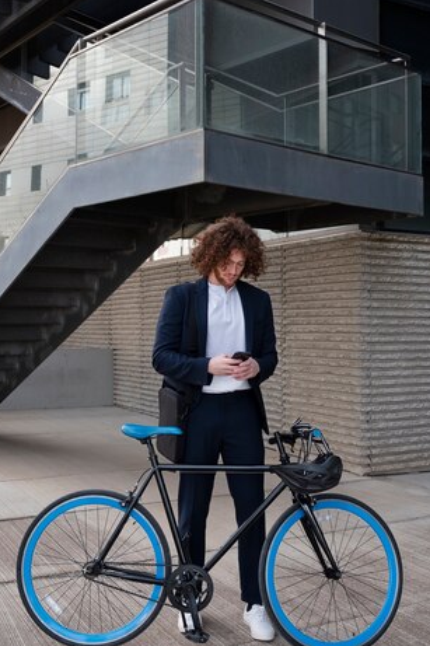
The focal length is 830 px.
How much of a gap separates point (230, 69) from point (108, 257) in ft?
9.38

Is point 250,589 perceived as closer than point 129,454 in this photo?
Yes

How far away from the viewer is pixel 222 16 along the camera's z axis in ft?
21.1

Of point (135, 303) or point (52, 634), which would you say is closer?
point (52, 634)

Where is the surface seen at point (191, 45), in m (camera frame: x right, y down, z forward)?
(-0.18, -2.13, 6.36)

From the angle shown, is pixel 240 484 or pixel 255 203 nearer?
pixel 240 484

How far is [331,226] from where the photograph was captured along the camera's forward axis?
8.47 m

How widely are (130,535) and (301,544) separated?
79 cm

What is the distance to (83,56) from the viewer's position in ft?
24.2

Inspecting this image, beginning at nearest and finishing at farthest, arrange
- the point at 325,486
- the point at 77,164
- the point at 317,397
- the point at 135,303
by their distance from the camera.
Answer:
the point at 325,486
the point at 77,164
the point at 317,397
the point at 135,303

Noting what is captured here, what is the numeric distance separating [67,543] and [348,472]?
4.97 m

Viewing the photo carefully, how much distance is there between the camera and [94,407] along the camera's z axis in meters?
13.8

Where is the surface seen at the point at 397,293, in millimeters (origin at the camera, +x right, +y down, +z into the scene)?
(1875, -303, 8523)

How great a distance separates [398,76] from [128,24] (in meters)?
2.53

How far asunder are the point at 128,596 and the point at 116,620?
0.42 ft

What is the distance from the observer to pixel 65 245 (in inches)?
320

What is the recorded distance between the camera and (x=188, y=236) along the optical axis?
1108 cm

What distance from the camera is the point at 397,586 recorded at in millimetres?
3771

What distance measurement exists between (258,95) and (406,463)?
4.10 m

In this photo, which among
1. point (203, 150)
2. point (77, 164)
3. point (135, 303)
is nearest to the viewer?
point (203, 150)

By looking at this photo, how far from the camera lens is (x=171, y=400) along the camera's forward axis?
382 centimetres

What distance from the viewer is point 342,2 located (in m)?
8.73

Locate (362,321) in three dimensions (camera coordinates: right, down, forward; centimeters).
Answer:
(147, -1, 830)
